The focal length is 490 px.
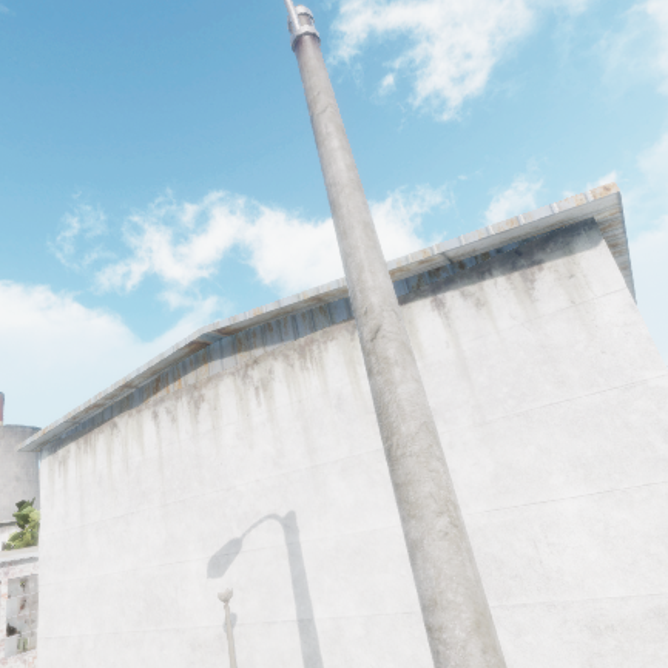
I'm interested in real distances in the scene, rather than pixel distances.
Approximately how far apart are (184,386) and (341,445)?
485cm

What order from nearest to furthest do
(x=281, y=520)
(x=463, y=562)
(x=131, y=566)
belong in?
(x=463, y=562) → (x=281, y=520) → (x=131, y=566)

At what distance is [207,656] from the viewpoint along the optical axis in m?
10.5

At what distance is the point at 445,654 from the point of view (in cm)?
293

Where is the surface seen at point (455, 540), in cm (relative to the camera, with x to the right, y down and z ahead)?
(72, 125, 311)

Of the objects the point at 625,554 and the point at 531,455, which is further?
the point at 531,455

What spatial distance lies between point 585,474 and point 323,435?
4598 millimetres

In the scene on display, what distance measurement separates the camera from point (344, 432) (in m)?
9.87

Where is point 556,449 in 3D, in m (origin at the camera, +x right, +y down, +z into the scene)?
(3.37, 1.77, 7.97)

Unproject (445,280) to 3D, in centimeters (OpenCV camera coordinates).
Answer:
(203, -101, 941)

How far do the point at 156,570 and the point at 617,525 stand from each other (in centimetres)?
982

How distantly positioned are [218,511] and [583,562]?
721cm

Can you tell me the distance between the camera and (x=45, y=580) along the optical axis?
547 inches

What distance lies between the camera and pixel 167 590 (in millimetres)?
11451

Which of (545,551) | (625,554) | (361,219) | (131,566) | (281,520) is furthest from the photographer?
(131,566)

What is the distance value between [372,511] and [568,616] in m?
3.27

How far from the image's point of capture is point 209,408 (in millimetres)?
11870

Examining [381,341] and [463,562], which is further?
[381,341]

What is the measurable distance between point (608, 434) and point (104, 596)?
40.4 ft

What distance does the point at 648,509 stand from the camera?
23.9 feet

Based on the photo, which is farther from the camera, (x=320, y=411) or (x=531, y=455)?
(x=320, y=411)

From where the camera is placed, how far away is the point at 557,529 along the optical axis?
7.76m

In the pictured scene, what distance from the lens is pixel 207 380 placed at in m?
12.1
